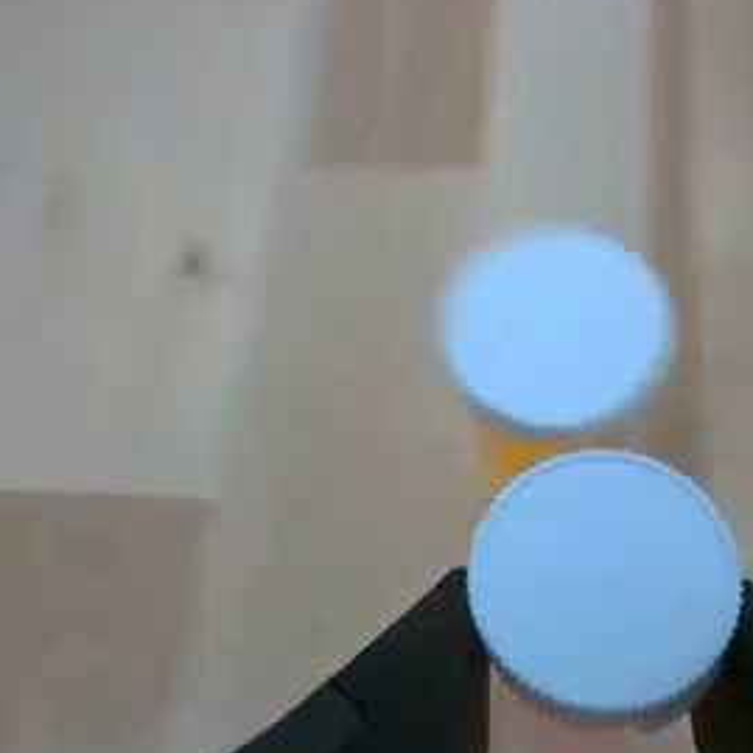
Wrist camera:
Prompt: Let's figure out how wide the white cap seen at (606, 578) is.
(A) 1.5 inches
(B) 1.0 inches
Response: B

